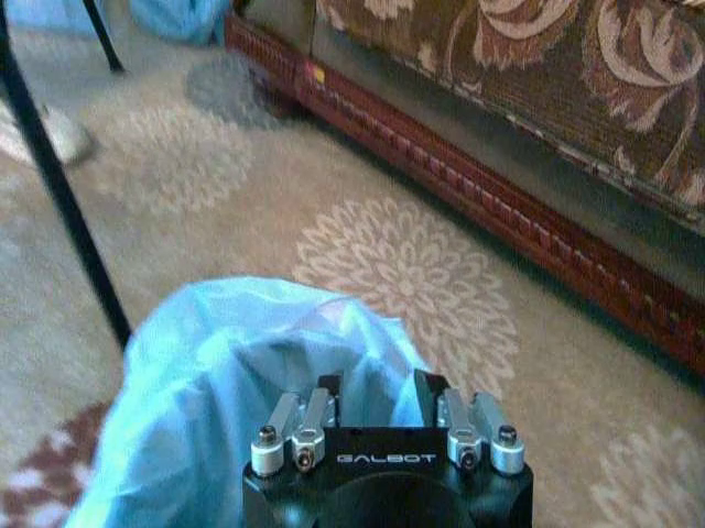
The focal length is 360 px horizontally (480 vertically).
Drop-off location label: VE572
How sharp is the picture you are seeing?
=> The picture is rather soft and grainy, with blurry detail in places.
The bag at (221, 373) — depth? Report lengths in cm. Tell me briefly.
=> About 22.5 cm.
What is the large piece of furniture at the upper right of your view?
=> A sofa with leafy-patterned upholstery
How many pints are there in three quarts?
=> There are six pints in three quarts.
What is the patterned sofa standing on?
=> The sofa is standing on a beige carpet with a flower-like pattern.
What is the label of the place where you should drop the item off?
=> VE572
